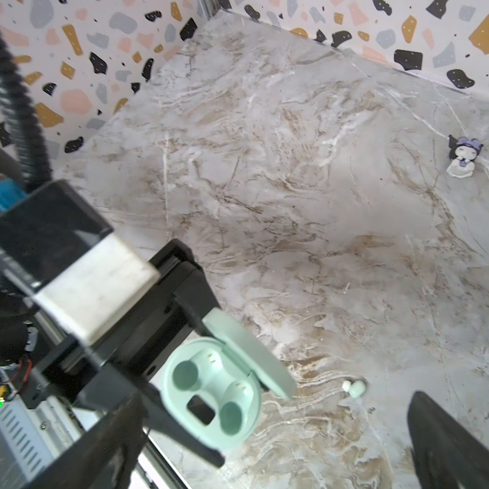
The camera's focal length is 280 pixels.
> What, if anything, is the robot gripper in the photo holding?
It is holding an open, round, mint-green case with hollows inside.
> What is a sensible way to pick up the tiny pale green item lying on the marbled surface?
Pinch it gently with the fingertips
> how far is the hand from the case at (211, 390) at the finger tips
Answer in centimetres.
about 7 centimetres
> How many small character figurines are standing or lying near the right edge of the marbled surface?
One
